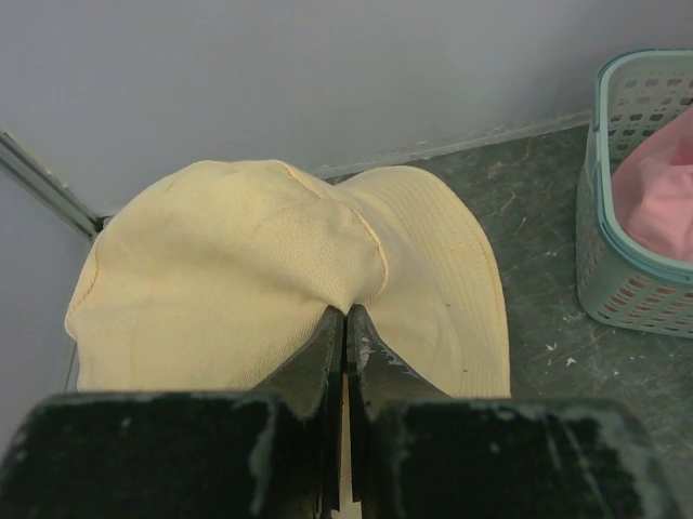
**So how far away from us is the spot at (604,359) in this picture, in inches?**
18.3 in

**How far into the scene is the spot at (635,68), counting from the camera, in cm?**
46.6 cm

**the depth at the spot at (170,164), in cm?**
64.3 cm

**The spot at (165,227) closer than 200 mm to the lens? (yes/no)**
yes

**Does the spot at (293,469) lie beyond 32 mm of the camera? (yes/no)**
yes

